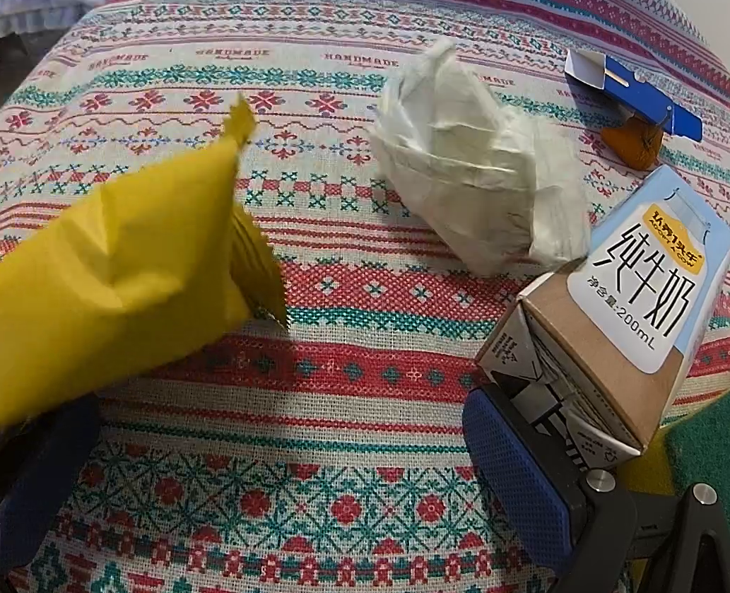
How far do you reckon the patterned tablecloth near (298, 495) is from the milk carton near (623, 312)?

The patterned tablecloth near (298, 495) and the milk carton near (623, 312) are 9.2 centimeters apart.

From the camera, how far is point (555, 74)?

The z-distance from the camera to point (555, 74) is 24.2 centimeters.

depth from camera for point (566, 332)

Measured from the camera, point (566, 332) is 9.2 centimeters away.

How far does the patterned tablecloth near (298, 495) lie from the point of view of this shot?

Looking through the camera, the patterned tablecloth near (298, 495) is about 9.8 centimeters away.

